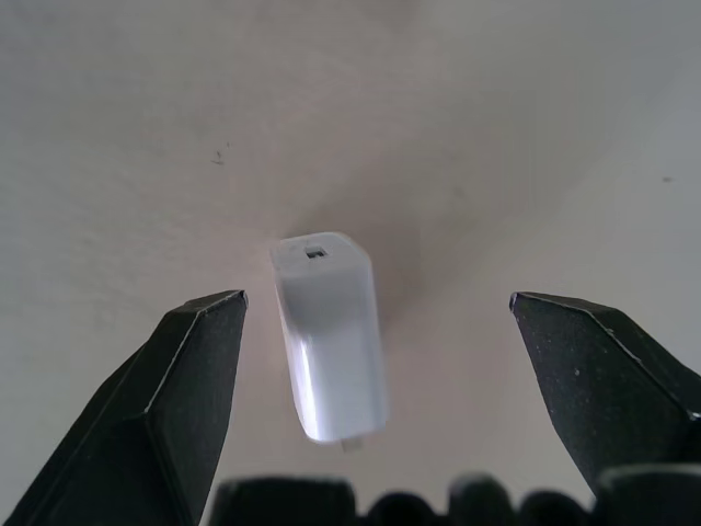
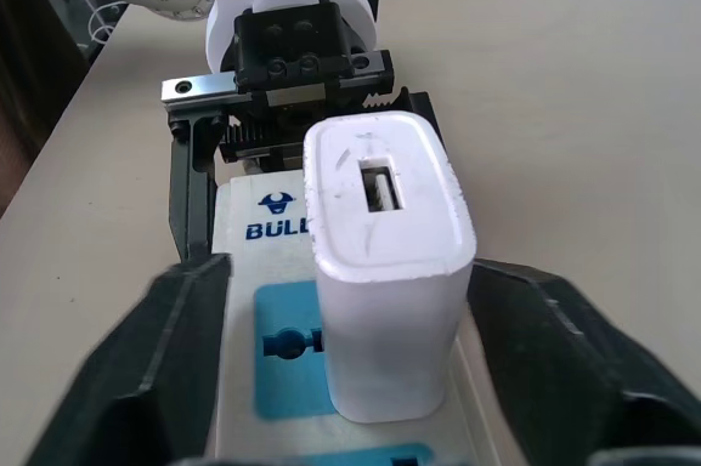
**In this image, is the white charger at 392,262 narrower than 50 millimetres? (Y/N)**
Y

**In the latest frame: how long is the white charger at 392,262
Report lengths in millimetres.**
Estimated 63 millimetres.

